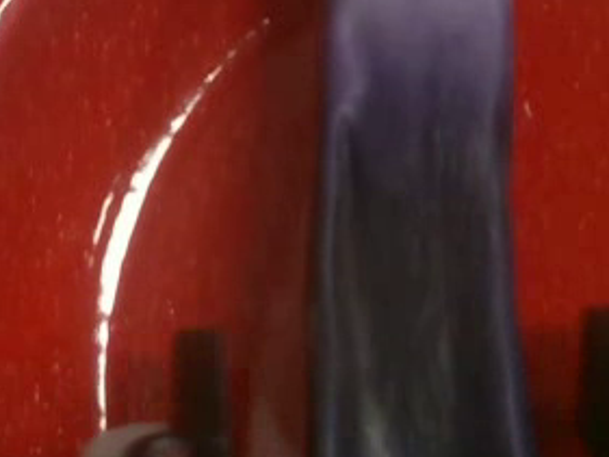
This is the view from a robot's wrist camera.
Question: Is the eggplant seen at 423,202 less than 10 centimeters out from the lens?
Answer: No.

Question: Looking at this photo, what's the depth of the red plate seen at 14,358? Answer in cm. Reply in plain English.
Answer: The camera sees the red plate seen at 14,358 at a depth of 20.6 centimeters.

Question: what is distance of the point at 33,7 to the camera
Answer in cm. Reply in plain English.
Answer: Measured from the camera, the point at 33,7 is 20.6 centimeters away.

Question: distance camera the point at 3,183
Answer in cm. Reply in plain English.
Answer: Looking through the camera, the point at 3,183 is about 20.5 centimeters away.

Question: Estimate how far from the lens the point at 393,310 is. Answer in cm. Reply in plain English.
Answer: The photo places the point at 393,310 at a depth of 19.3 centimeters.

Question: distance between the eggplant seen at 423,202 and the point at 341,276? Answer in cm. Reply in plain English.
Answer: As the crow flies, the eggplant seen at 423,202 to the point at 341,276 is 1.6 centimeters.

